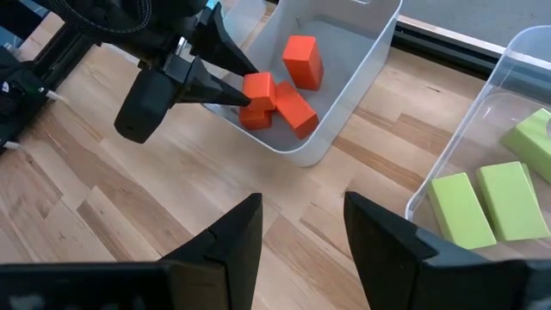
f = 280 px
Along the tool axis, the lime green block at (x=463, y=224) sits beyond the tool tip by 0.098 meters.
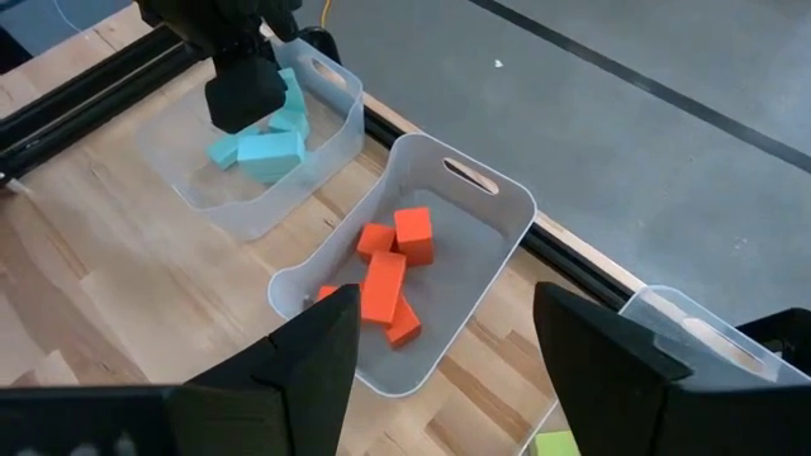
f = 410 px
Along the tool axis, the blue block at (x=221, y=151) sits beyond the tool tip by 0.364 meters.
